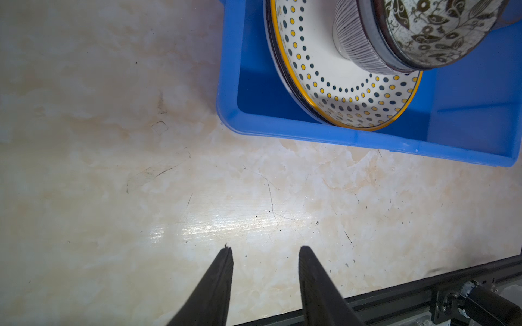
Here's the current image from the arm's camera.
How far should the hand move laterally to line up with the dotted plate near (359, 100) (inches)? Format: JSON Positive means right. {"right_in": 5}
Looking down the gripper's axis, how far ahead of the tips is the dotted plate (inches)? Format: JSON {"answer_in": 6}
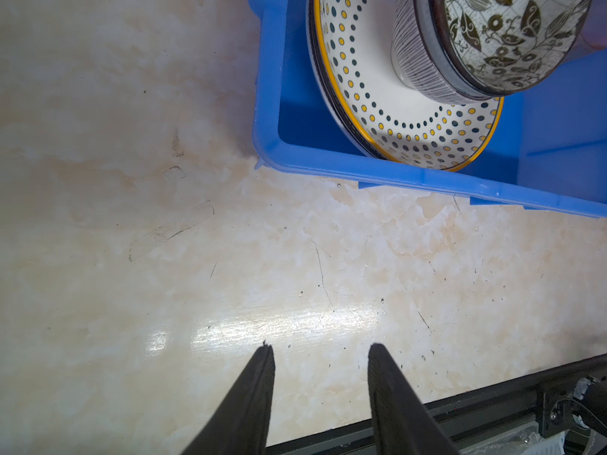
How far should the hand move laterally to line up with the dotted plate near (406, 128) (inches)? Format: JSON Count right as positive. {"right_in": 3}
Looking down the gripper's axis, how far ahead of the tips is the dotted plate (inches)? Format: JSON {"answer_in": 7}
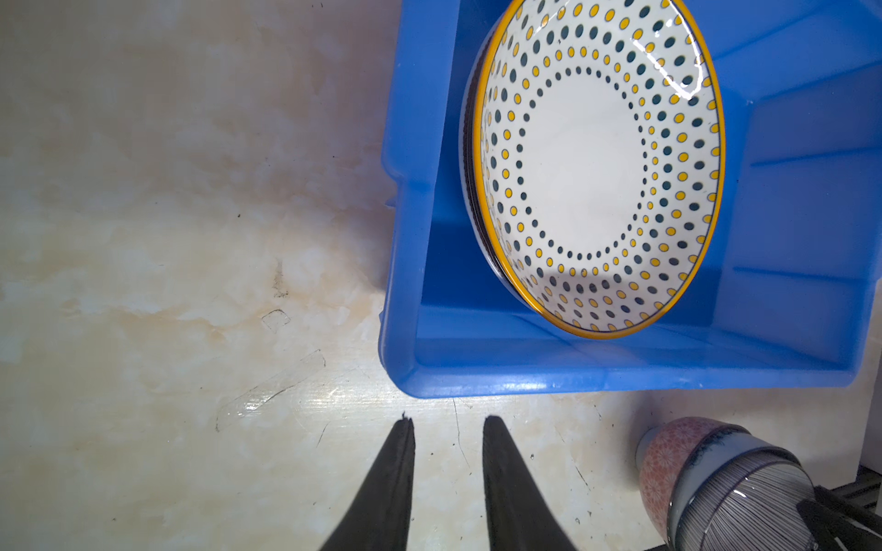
How far should the hand move laterally to line up with the blue bin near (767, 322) (inches)? Format: JSON Count right as positive. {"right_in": 12}
Looking down the gripper's axis, how far ahead of the tips is the blue bin (inches)? Format: JSON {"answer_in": 6}
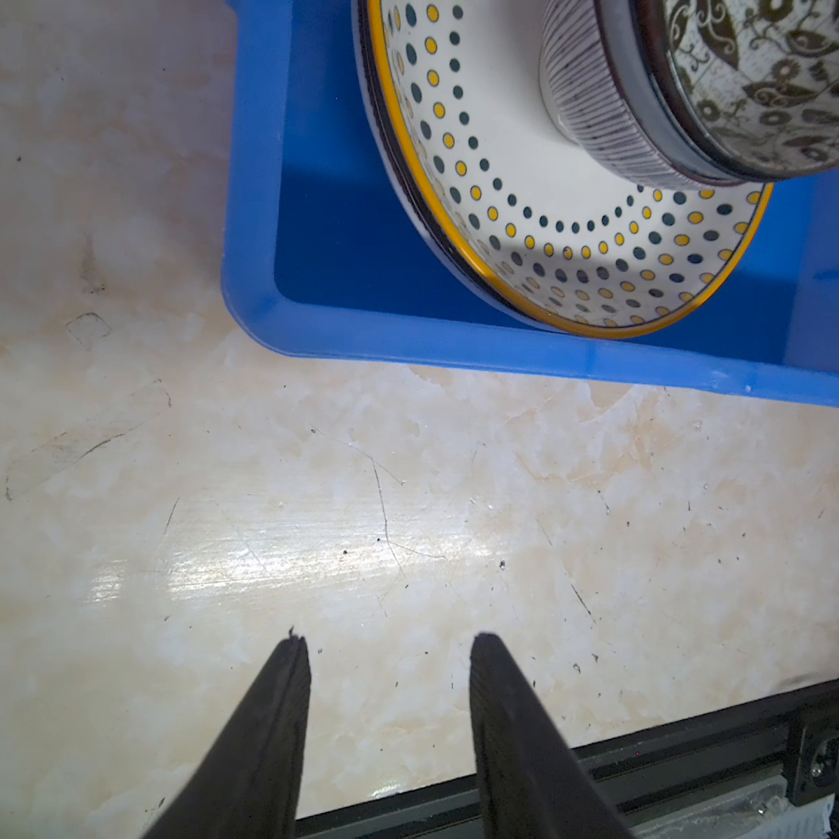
How far should the hand move laterally to line up with the dotted plate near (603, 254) (inches)? Format: JSON Positive means right. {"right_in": 4}
Looking down the gripper's axis, how far ahead of the tips is the dotted plate (inches)? Format: JSON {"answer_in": 6}
